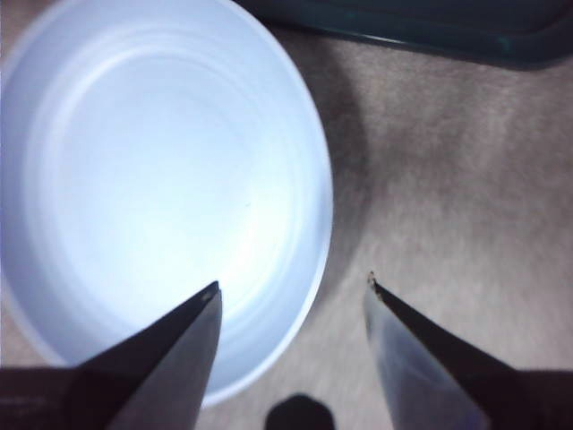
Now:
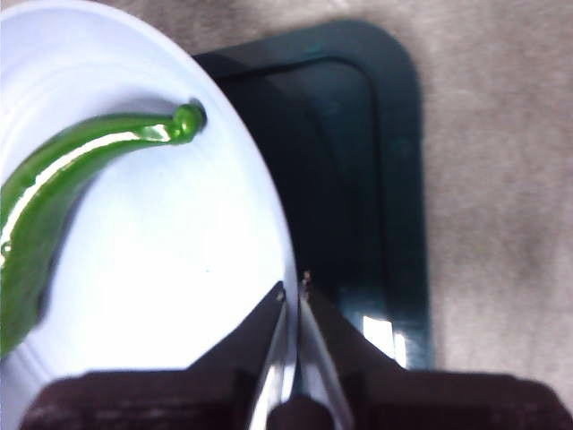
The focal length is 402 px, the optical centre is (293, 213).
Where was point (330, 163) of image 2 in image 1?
out of view
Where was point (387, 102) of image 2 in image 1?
out of view
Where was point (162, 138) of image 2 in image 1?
out of view
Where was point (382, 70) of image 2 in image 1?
out of view
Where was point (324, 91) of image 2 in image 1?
out of view
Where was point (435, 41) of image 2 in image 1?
out of view
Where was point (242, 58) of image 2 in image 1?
out of view
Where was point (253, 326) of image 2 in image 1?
on the gripper
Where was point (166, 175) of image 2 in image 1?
out of view
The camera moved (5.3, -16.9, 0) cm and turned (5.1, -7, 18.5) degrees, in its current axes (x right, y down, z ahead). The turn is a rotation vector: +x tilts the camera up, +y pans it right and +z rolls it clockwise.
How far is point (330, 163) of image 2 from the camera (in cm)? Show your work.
Same point in image 1: out of view, so can't triangulate
Depth ≈ 13.4 cm
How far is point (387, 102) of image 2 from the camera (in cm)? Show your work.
Same point in image 1: out of view, so can't triangulate
Depth ≈ 12.3 cm
